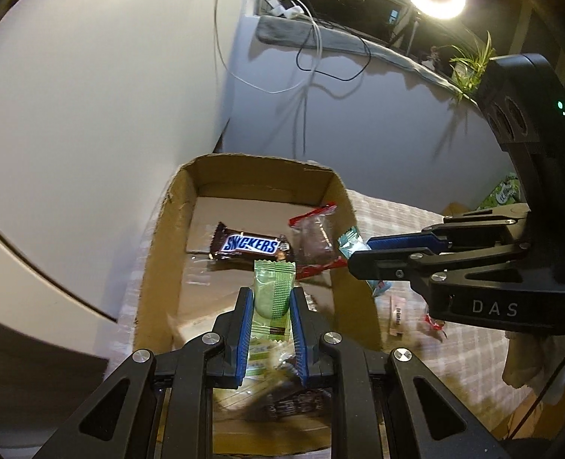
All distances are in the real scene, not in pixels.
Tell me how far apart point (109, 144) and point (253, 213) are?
16.8 cm

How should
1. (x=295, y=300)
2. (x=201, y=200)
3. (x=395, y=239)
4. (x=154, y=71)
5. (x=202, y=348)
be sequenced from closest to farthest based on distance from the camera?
(x=202, y=348) → (x=295, y=300) → (x=395, y=239) → (x=154, y=71) → (x=201, y=200)

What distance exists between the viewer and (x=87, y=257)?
129 millimetres

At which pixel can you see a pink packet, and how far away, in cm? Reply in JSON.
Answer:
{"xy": [398, 312], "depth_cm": 22.3}

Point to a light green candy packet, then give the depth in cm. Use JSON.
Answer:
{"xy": [274, 295], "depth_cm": 11.7}

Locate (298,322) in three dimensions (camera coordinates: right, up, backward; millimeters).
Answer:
(7, -38, -89)

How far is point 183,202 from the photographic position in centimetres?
21.5

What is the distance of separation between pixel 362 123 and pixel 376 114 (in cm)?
5.3

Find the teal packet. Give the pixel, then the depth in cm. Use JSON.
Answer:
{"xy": [351, 241], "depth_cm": 14.9}

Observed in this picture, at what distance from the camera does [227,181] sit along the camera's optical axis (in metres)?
0.25

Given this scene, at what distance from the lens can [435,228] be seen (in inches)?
5.22

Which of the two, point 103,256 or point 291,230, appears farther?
point 291,230

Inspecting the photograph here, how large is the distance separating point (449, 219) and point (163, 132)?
302 millimetres

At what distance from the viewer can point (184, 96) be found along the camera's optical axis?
0.859ft

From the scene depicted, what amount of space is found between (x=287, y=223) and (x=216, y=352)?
0.20 meters

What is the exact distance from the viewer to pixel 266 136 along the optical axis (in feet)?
2.19

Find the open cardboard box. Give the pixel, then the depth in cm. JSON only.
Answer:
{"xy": [156, 248], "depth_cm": 15.6}

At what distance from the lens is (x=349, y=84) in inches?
20.14

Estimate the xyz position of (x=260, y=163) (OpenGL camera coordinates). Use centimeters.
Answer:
(-2.3, 6.9, -23.5)

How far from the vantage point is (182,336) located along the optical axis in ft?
0.46

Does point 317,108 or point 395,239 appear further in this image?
point 317,108
